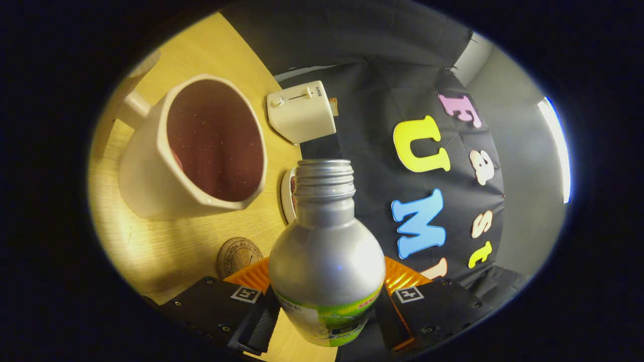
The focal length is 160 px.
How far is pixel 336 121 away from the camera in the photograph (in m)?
0.743

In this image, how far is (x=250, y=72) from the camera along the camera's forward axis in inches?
12.20

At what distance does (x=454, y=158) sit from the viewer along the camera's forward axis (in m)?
0.699

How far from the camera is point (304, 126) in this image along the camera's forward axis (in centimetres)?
41.0

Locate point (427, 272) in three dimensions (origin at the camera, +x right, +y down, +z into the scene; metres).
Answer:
(0.566, 0.543, 0.672)

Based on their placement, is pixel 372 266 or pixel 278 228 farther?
pixel 278 228

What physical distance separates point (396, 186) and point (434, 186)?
0.720 feet

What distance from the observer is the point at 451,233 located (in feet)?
2.227

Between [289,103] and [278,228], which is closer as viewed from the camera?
[278,228]

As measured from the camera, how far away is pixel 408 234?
27.51 inches

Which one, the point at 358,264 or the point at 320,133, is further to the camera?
the point at 320,133

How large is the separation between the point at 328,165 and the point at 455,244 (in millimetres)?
1023

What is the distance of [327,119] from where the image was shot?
0.394 meters

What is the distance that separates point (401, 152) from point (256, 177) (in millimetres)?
768

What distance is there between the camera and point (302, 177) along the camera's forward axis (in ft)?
0.259

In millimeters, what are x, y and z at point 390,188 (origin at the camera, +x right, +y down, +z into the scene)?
(292, 4, 711)

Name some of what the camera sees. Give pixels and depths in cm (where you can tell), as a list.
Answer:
- cup (193,146)
- bottle (324,251): 7.1 cm
- coaster (239,255): 15.6 cm
- table (150,241)
- small white toaster (301,111): 35.3 cm

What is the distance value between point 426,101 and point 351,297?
3.614ft
